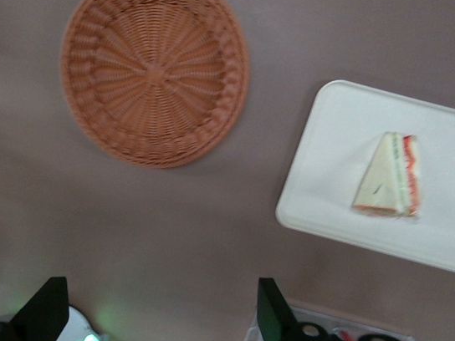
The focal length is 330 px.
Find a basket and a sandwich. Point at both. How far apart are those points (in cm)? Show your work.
Basket: pixel (155, 68), depth ≈ 53.0 cm
Sandwich: pixel (388, 177), depth ≈ 54.5 cm
Offset in the image plane ≈ 43.1 cm
Depth offset = 54.5 - 53.0 = 1.5 cm
Total distance = √(offset in the image plane² + depth offset²) = √(43.1² + 1.5²) = 43.1 cm
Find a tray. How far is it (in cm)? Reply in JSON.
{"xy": [338, 175], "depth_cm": 56.3}
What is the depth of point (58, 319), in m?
0.140
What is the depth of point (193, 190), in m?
0.598
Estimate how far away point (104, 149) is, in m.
0.541
